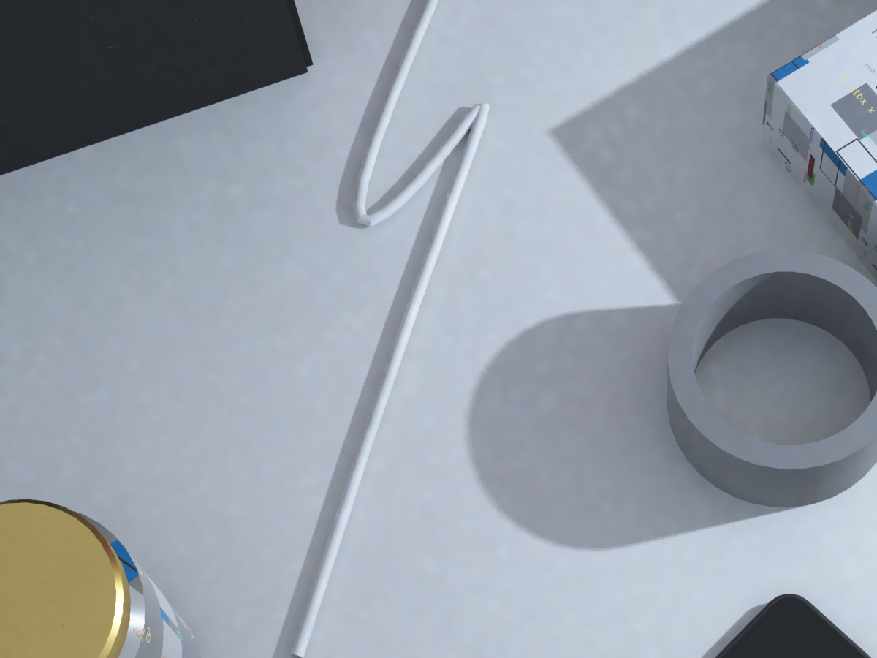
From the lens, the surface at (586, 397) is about eighty-six centimetres away.
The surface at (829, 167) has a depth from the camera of eighty-four centimetres.
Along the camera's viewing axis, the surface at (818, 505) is eighty-three centimetres out.
